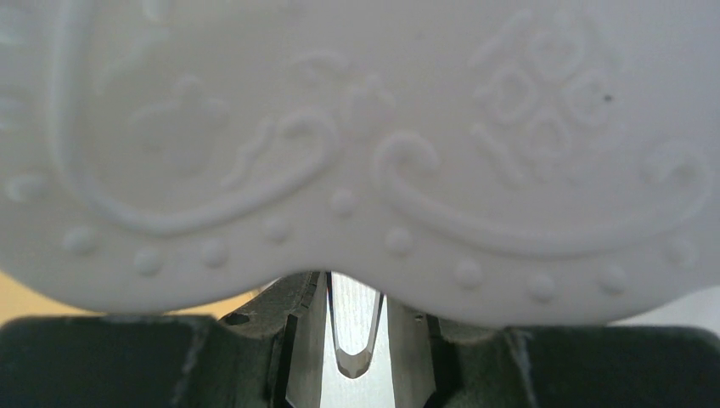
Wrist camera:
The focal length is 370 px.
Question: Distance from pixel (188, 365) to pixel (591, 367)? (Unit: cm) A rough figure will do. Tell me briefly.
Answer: Pixel (591, 367) and pixel (188, 365) are 4 centimeters apart.

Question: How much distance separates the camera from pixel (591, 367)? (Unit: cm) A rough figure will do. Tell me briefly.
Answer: The picture puts pixel (591, 367) at a depth of 3 centimeters.

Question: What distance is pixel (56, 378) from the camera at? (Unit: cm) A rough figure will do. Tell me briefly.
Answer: The distance between the lens and pixel (56, 378) is 3 centimeters.

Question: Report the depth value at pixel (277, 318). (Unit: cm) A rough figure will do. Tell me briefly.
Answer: The range from the camera to pixel (277, 318) is 7 centimeters.

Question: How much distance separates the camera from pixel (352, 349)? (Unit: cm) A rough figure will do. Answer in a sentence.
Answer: Seen from the camera, pixel (352, 349) lies at a depth of 16 centimeters.

